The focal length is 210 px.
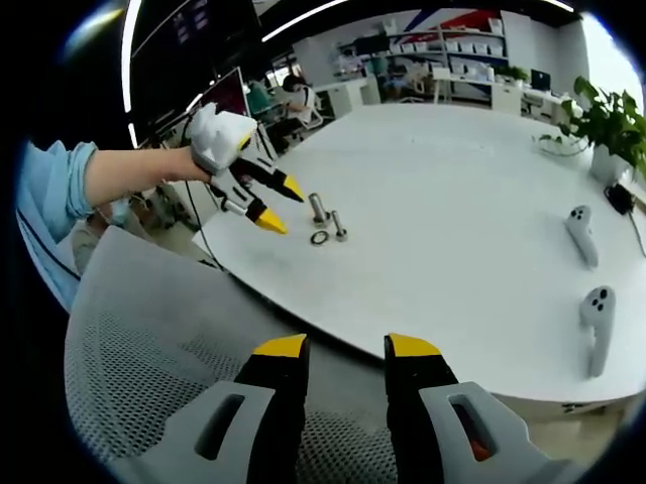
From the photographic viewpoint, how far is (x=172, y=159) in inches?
8.33

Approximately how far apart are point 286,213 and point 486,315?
1.435ft

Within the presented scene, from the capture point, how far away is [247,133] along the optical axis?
21.3 cm

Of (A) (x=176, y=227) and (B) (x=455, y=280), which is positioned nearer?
(B) (x=455, y=280)

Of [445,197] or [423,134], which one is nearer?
[445,197]

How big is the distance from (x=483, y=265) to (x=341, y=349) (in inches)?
9.08

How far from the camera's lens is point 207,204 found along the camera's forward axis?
6.117 feet

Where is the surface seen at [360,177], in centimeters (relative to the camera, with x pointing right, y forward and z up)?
(5.7, 49.9, 15.6)

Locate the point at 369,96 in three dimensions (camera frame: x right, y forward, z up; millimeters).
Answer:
(638, 3419, 2848)

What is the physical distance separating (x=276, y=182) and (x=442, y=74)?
3015 mm

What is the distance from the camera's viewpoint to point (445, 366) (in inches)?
2.78

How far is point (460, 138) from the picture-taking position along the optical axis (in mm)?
538

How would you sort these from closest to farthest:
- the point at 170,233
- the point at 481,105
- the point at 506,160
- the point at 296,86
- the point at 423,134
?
the point at 506,160 → the point at 423,134 → the point at 296,86 → the point at 170,233 → the point at 481,105

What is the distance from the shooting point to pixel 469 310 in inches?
8.73

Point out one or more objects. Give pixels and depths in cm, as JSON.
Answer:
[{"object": "stud", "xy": [338, 229], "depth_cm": 36.3}, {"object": "washer", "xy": [320, 239], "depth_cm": 38.7}]

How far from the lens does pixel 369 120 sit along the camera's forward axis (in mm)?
851

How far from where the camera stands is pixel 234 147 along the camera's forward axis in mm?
209

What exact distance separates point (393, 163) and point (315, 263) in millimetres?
338
